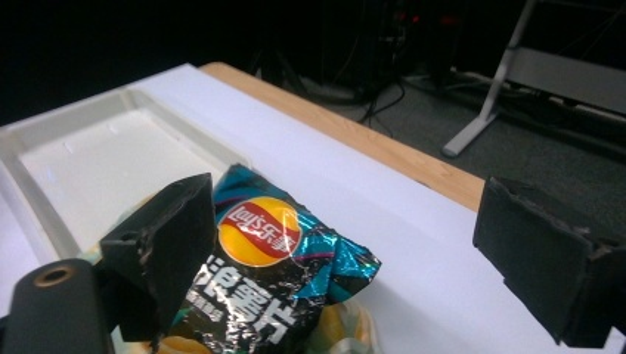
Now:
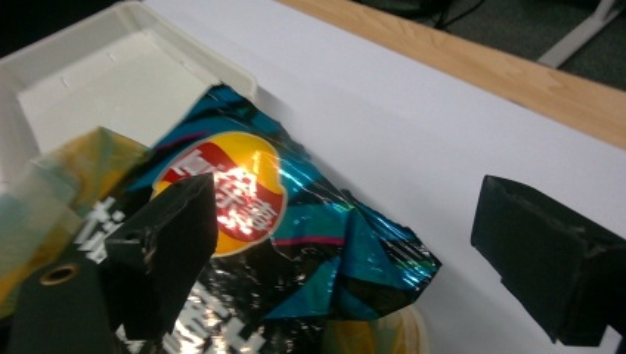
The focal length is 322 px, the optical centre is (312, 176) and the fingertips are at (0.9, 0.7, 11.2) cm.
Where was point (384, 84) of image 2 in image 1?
[337, 166]
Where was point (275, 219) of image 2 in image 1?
[294, 245]
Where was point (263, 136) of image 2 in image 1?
[283, 199]
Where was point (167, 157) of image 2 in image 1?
[222, 210]
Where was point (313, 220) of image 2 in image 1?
[316, 244]
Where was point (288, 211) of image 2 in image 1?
[302, 240]
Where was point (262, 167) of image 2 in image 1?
[286, 216]
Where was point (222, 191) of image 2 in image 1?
[263, 229]
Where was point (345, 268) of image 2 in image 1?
[334, 269]
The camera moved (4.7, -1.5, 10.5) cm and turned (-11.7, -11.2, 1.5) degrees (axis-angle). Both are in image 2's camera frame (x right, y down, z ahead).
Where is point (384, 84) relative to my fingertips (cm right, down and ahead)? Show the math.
In image 1: (337, 166)
Lens distortion: small
With the camera's turn undone = (337, 166) rotated by (11.7, 11.2, -1.5) degrees = (403, 95)
Parallax in x = 403 - 384 = 19 px
Pixels from centre = 403 - 312 = 91 px
Depth = (focal length × move right - pixels from centre × move ahead) / parallax = (322 × 4.7 - 91 × 10.5) / 19 = (1513.4 - 955.5) / 19 = 557.9 / 19 = 29.4 cm
Right of the camera = (x - centre x) × depth / focal length = (384 - 312) × 29.4 / 322 = 6.6 cm
Down from the camera = (y - centre y) × depth / focal length = (84 - 176) × 29.4 / 322 = -8.4 cm
From the fingertips = (right, down, depth) - fingertips = (6.6, -8.4, 29.4) - (0.9, 0.7, 11.2) = (5.7, -9.1, 18.2) cm
Between the fingers? no
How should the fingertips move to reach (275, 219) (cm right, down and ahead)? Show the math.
In image 1: (294, 245)
Lens distortion: small
With the camera's turn undone = (294, 245) rotated by (11.7, 11.2, -1.5) degrees = (358, 178)
Parallax in x = 358 - 275 = 83 px
Pixels from centre = 358 - 312 = 46 px
Depth = (focal length × move right - pixels from centre × move ahead) / parallax = (322 × 4.7 - 46 × 10.5) / 83 = (1513.4 - 483) / 83 = 1030.4 / 83 = 12.4 cm
Right of the camera = (x - centre x) × depth / focal length = (275 - 312) × 12.4 / 322 = -1.4 cm
Down from the camera = (y - centre y) × depth / focal length = (219 - 176) × 12.4 / 322 = 1.7 cm
From the fingertips = (right, down, depth) - fingertips = (-1.4, 1.7, 12.4) - (0.9, 0.7, 11.2) = (-2.3, 1.0, 1.2) cm
Between the fingers? maybe
